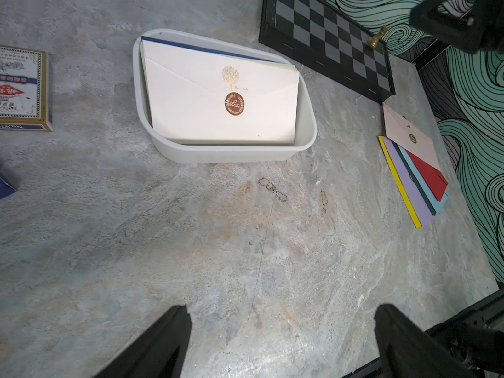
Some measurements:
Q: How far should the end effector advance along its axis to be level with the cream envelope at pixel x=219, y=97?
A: ~256 mm.
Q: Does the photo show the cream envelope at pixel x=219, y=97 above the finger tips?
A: Yes.
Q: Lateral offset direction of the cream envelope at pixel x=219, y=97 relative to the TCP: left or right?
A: Left.
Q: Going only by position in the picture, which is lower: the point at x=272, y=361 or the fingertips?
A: The point at x=272, y=361.
